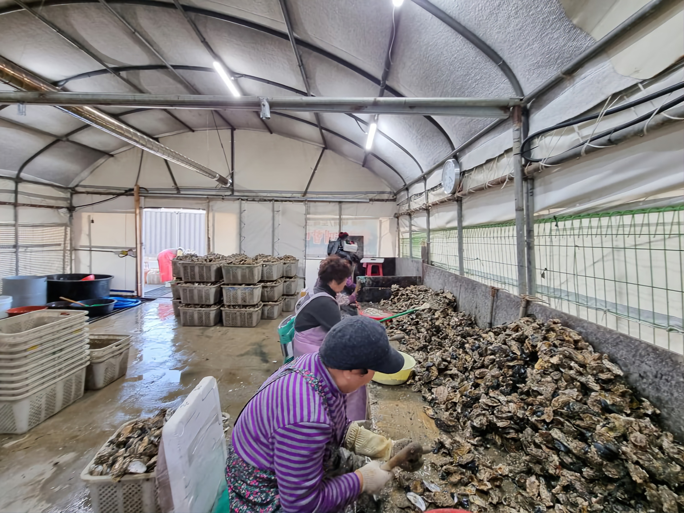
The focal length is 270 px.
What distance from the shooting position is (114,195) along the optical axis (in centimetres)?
680

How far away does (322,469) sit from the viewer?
0.86 metres

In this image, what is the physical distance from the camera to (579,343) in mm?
1305

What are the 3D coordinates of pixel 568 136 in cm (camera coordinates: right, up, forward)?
(134, 71, 157)

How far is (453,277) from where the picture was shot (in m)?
2.87

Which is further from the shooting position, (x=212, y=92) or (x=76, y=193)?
(x=76, y=193)

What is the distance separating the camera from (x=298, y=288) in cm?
677

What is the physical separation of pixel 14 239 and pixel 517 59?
30.0ft

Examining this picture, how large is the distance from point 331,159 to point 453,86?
4.48m

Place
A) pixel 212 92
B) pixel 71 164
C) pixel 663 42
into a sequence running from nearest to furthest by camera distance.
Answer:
pixel 663 42
pixel 212 92
pixel 71 164

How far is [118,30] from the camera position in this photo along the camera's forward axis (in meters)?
3.38

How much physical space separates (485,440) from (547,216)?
1.47 metres

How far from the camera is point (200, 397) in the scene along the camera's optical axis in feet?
3.49

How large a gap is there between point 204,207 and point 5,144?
11.3ft

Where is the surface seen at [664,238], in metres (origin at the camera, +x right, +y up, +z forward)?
(1.41, 0.08, 1.16)

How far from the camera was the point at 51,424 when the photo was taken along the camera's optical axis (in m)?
2.09

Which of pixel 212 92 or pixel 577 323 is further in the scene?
pixel 212 92

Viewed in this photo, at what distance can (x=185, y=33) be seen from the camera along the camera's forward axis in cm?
333

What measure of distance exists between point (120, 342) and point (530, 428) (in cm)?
357

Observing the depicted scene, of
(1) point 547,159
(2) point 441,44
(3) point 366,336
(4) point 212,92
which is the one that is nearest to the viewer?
(3) point 366,336

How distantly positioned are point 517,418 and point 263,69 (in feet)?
14.5

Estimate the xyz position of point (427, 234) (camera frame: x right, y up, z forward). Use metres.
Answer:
(1.39, 0.36, 4.32)

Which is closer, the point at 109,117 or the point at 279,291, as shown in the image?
the point at 109,117
